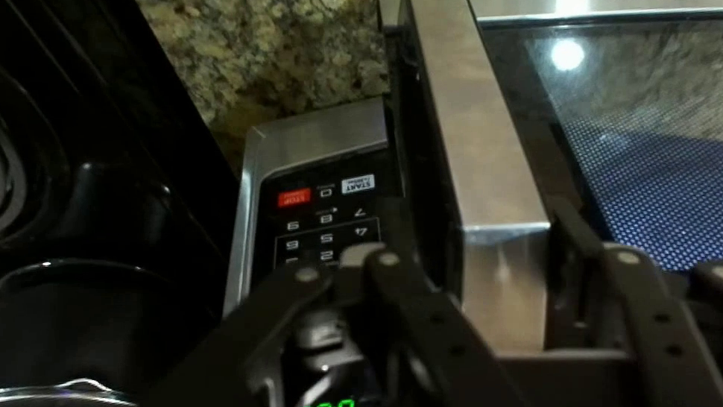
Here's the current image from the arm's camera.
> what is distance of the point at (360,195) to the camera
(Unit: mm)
320 millimetres
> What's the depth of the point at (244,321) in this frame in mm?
104 millimetres
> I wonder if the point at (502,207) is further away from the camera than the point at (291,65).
Nope
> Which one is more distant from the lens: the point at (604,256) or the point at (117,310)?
The point at (117,310)
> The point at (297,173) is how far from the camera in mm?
344 millimetres
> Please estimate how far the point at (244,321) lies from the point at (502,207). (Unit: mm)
80 millimetres
